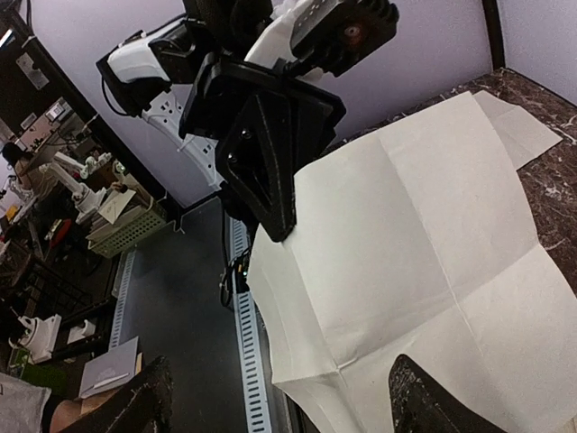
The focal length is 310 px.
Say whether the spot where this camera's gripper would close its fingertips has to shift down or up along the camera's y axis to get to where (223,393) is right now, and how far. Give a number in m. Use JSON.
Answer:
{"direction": "down", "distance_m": 0.226}

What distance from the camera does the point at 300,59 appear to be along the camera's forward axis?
0.492 ft

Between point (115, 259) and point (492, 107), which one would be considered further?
point (115, 259)

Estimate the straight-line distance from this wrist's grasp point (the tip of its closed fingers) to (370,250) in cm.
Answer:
6.9

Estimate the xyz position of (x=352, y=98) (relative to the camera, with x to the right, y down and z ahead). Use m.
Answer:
(0.172, -0.284, 0.690)

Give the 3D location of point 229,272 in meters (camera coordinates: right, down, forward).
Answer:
(-0.100, 0.109, 0.601)

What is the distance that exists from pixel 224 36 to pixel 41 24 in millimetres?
599

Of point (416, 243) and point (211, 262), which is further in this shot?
point (211, 262)

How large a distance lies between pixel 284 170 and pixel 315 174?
1.7 cm

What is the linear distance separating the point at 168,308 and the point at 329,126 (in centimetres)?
55.7

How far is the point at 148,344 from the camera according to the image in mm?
573

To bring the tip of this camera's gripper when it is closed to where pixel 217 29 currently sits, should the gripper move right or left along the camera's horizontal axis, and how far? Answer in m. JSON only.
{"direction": "left", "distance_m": 0.047}

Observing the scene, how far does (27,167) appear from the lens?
0.758m

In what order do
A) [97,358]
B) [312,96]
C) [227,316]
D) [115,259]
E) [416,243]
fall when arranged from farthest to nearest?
1. [115,259]
2. [97,358]
3. [227,316]
4. [312,96]
5. [416,243]

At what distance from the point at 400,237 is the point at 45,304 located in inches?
130.01

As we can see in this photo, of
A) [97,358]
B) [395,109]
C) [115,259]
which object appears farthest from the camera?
[115,259]

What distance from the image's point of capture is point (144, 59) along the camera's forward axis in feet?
1.003

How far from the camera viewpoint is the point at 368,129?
0.723 meters

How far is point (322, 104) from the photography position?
0.184m

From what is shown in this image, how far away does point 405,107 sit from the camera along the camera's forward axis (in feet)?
2.362

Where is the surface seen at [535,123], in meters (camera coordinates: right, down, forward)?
(0.519, -0.192, 0.461)

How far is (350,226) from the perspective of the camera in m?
0.139

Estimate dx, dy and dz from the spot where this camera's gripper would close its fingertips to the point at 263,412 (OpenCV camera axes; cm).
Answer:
(-2.4, 22.7, 28.9)

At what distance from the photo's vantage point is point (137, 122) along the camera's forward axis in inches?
25.89

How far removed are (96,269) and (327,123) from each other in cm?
288.4

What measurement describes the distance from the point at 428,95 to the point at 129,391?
857 millimetres

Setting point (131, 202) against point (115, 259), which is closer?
point (131, 202)
